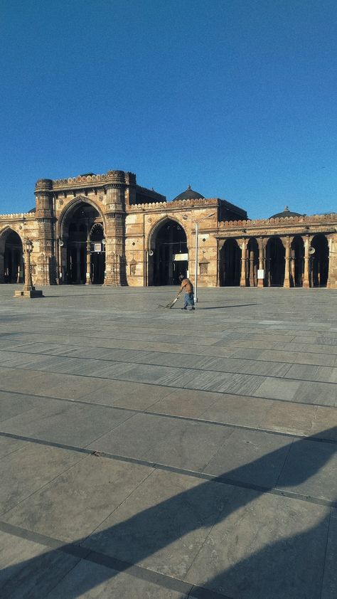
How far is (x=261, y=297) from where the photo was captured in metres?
25.5

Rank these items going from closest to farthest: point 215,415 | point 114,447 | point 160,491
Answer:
point 160,491
point 114,447
point 215,415

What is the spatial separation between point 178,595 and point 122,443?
1819 millimetres

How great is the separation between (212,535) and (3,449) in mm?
2168

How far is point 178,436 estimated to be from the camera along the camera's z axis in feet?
13.0

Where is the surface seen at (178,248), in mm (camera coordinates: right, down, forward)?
(1170, -6198, 49594)

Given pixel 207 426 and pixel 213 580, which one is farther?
pixel 207 426

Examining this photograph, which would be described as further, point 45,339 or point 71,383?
point 45,339

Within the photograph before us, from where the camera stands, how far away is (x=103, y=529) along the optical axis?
256cm

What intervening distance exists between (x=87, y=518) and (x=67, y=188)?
153 ft

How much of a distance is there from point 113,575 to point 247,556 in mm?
756

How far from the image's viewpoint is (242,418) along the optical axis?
14.5 feet

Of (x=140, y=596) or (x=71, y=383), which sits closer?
(x=140, y=596)

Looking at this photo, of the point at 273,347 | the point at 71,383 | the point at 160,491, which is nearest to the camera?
the point at 160,491

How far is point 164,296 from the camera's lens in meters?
26.5

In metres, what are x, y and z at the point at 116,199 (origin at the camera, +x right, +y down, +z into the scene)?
(-5.58, -10.67, 43.44)

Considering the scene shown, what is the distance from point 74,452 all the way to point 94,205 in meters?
43.7

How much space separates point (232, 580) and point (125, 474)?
1284 mm

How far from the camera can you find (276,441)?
383 centimetres

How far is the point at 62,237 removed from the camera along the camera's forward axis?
155 feet

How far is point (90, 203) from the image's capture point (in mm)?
45375

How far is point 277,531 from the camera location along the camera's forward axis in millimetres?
2521

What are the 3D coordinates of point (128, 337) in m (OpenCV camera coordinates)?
(-0.97, 0.92, 9.87)
